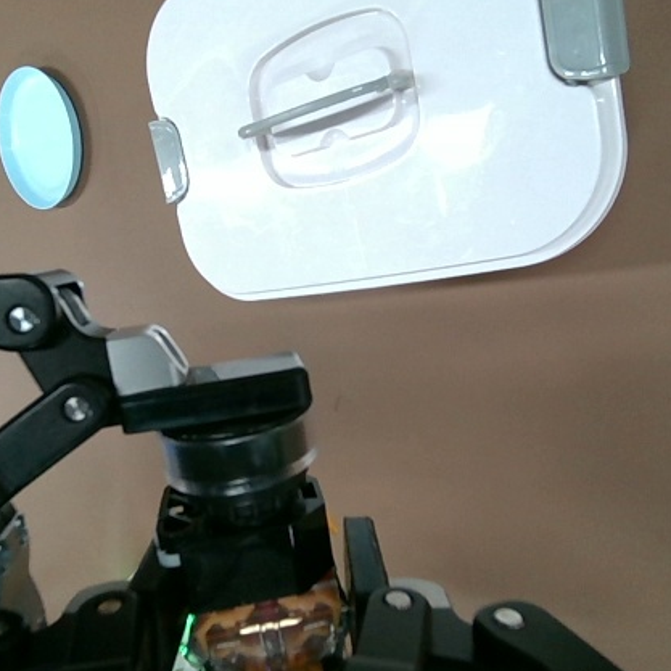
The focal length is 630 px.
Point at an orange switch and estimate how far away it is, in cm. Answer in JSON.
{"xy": [266, 638], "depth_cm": 13.3}
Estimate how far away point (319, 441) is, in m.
0.680
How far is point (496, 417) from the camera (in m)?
0.549
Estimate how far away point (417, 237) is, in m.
0.389
